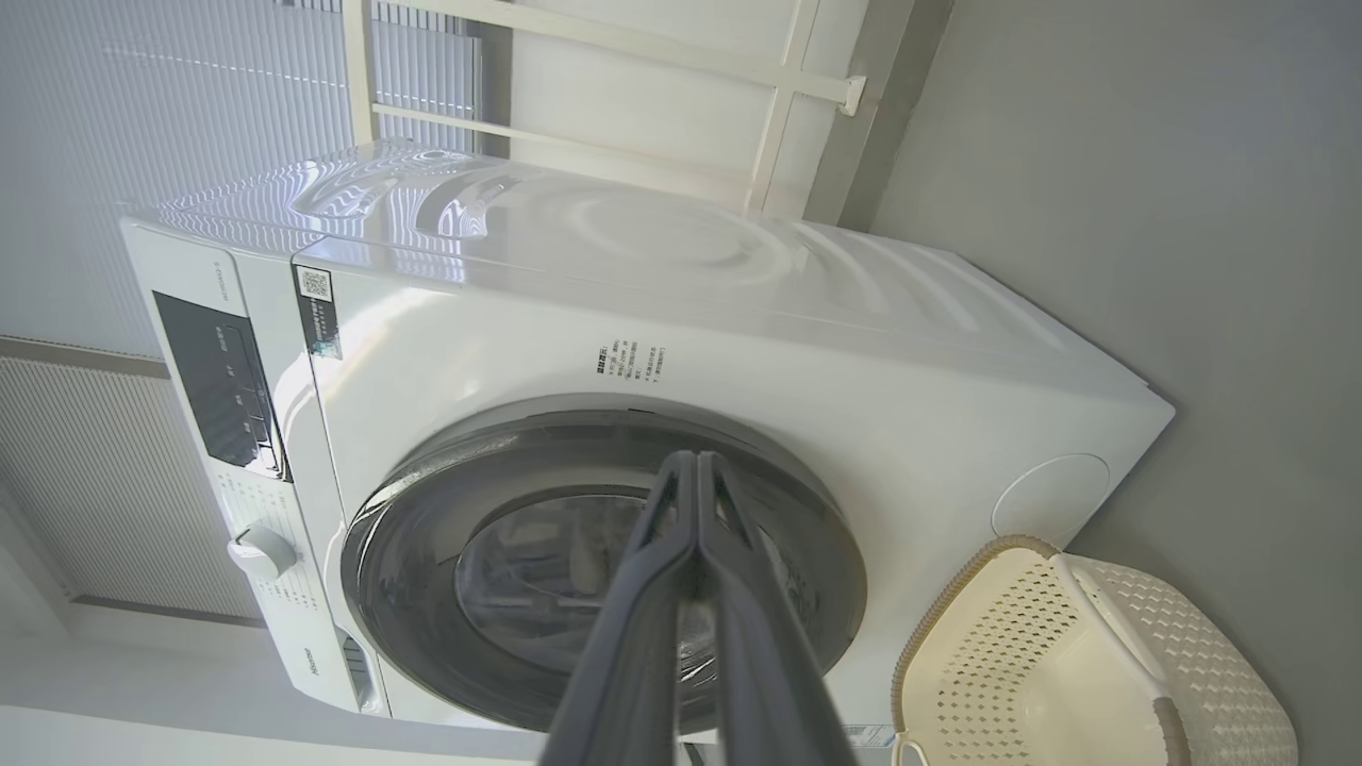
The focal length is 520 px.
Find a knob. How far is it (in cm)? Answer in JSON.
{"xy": [262, 552], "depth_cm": 45.1}
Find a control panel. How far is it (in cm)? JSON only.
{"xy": [219, 382], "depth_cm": 37.3}
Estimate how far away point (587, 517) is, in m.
0.450
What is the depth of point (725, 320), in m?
0.370
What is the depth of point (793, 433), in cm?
40.2
